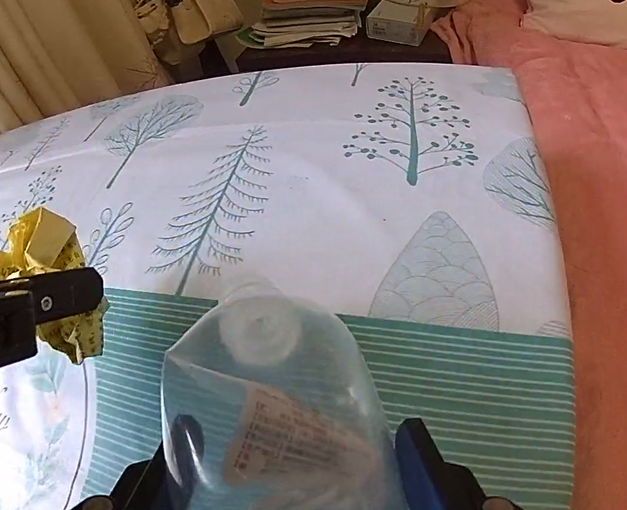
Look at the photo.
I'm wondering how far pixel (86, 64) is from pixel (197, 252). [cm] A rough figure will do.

roughly 59 cm

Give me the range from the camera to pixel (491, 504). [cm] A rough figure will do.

Close to 7 cm.

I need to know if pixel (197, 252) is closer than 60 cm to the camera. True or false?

true

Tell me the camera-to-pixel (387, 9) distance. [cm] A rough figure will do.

Close to 72 cm.

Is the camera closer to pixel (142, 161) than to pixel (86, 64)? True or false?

true

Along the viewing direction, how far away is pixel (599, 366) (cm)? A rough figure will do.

Around 26 cm.

